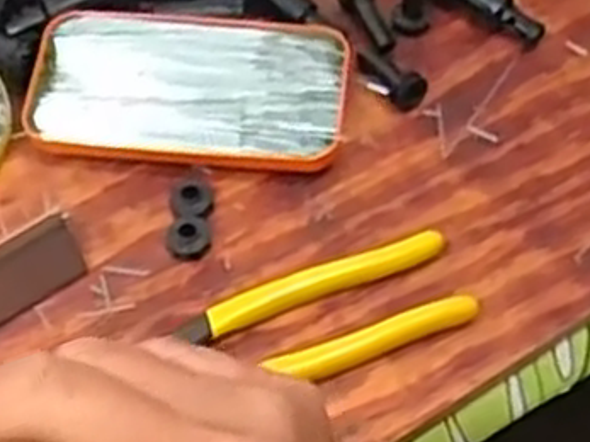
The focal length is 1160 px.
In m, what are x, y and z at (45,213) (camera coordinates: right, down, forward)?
(-0.112, -0.003, 0.517)

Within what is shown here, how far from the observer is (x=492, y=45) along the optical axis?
56.7 centimetres

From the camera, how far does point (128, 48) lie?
1.819ft

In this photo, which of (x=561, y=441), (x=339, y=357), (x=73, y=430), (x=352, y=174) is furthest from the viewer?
(x=561, y=441)

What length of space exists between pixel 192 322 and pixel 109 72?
135mm

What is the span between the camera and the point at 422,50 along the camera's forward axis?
0.57 metres

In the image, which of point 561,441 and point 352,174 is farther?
point 561,441

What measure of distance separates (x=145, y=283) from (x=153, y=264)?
0.01 m

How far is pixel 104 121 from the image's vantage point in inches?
21.11

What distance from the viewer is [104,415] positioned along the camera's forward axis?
238 millimetres

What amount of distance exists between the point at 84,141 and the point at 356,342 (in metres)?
0.16

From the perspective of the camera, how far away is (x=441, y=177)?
0.53m

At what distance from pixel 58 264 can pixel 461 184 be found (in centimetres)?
18.3

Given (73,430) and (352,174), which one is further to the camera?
(352,174)

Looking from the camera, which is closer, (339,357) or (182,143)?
(339,357)

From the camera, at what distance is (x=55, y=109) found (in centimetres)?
53.7

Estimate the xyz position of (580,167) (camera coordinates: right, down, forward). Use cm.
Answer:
(13.1, -2.4, 53.0)

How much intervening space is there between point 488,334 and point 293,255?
0.09 meters

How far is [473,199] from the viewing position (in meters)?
0.52

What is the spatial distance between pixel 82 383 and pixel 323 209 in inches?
11.25

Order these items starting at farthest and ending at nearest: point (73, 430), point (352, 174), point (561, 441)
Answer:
point (561, 441)
point (352, 174)
point (73, 430)

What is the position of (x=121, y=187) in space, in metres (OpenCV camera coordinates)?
(-0.080, -0.015, 0.529)

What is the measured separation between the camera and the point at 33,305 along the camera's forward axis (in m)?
0.49
